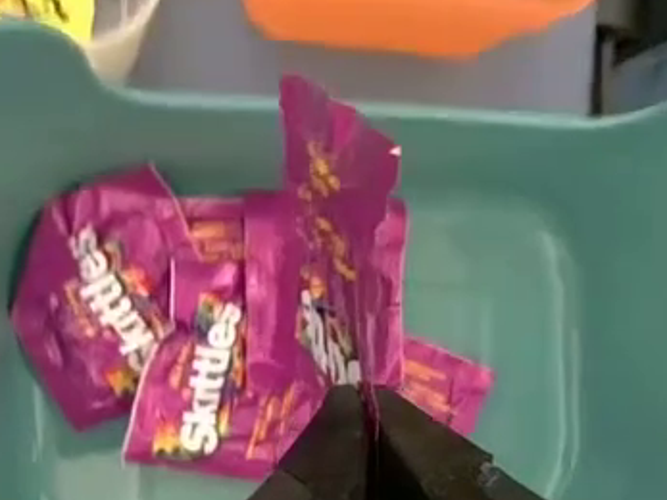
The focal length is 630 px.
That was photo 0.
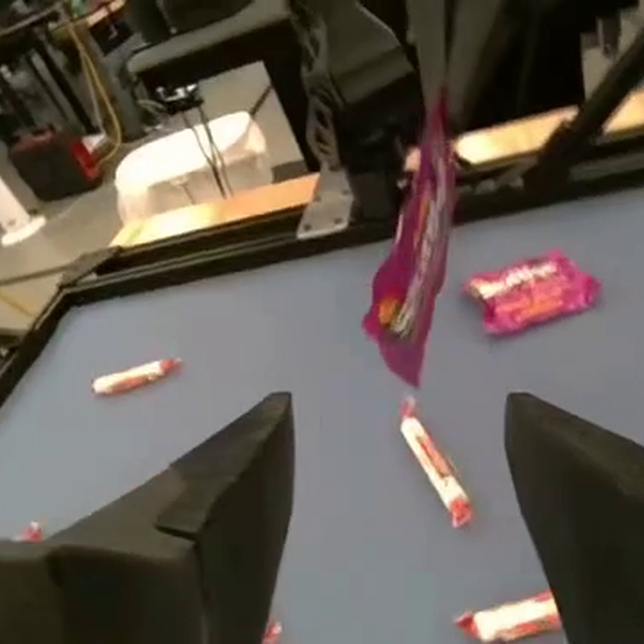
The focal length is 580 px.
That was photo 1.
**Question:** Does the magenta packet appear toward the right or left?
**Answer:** right

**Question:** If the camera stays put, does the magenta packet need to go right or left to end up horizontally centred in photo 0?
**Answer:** right

